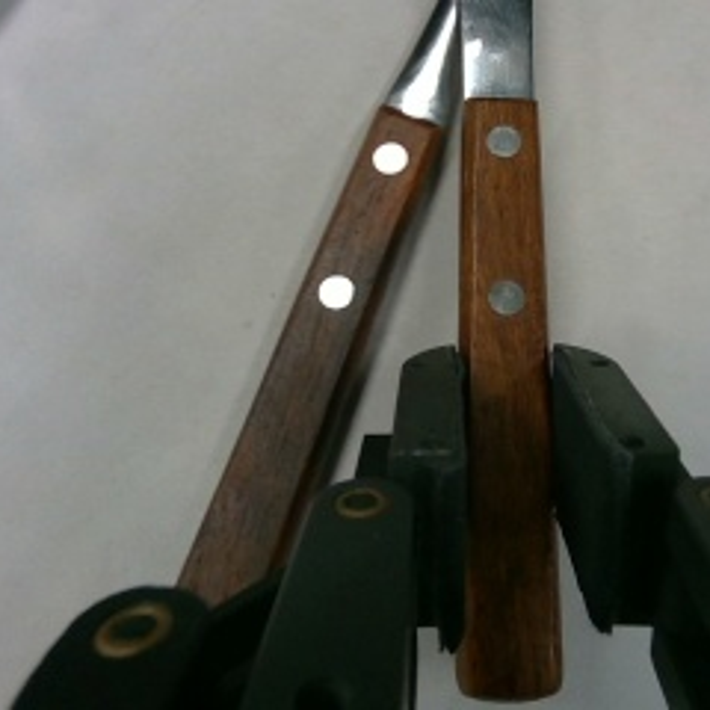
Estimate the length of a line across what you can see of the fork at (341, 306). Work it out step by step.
True size ≈ 1.3 cm
Opposite edges: (302, 290), (370, 318)
Size in pixels = √((370 − 302)² + (318 − 290)²) = 74 px
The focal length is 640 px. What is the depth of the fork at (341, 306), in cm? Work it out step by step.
Depth = focal length × true size ÷ size in pixels = 640 × 1.3 ÷ 74 = 11.2 cm
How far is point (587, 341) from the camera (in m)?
0.123
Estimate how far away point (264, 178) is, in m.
0.126
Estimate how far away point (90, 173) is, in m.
0.125
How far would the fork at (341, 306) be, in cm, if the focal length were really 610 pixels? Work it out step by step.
Depth = focal length × true size ÷ size in pixels = 610 × 1.3 ÷ 74 = 10.7 cm
